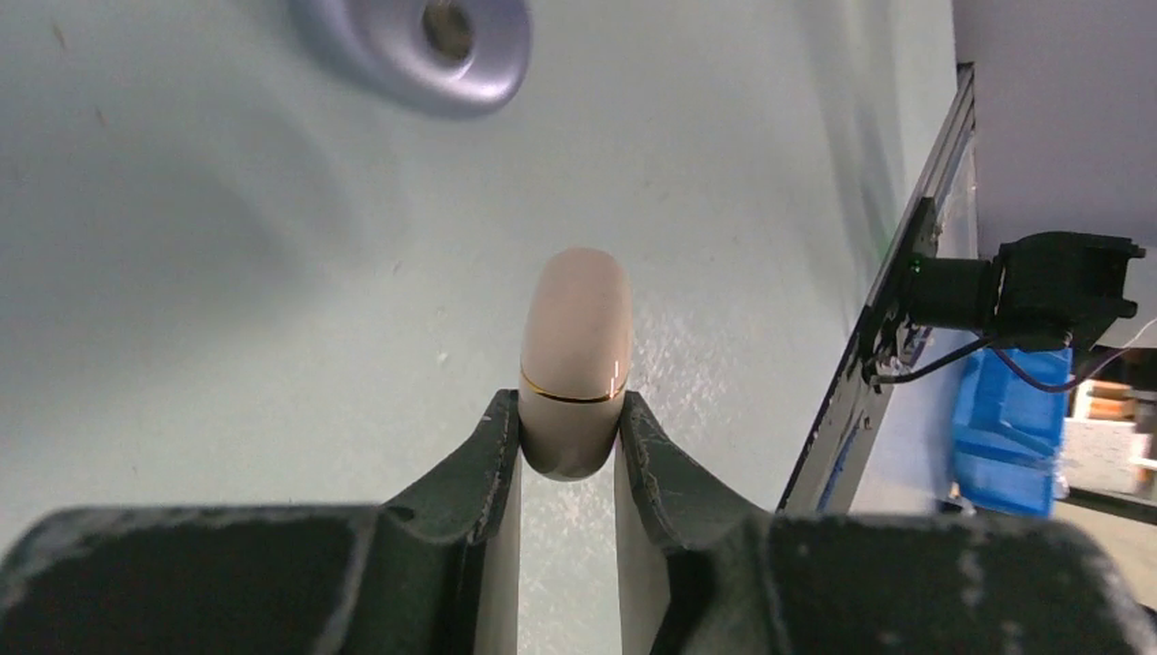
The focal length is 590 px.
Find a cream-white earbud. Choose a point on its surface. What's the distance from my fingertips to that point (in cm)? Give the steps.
Where the fingertips would meet: at (576, 403), depth ≈ 14.9 cm
Cream-white earbud: at (576, 341), depth ≈ 11.4 cm
Forward = object depth - fingertip depth = 11.4 - 14.9 = -3.5 cm
Right of the fingertips ≈ 0.0 cm
Down from the fingertips ≈ -1.6 cm
Distance = sqrt(forward^2 + right^2 + down^2) = sqrt((-3.5)^2 + 0.0^2 + (-1.6)^2) = 3.8 cm
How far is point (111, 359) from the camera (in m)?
0.12
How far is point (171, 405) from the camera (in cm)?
13.1
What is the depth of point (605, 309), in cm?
11.8
